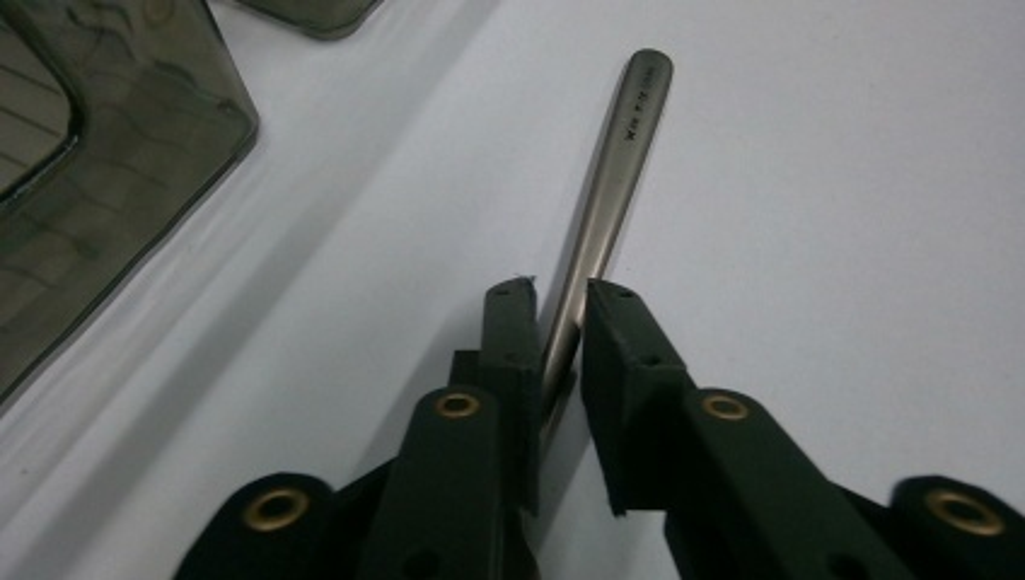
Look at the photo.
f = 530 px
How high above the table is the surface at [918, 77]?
Roughly 0mm

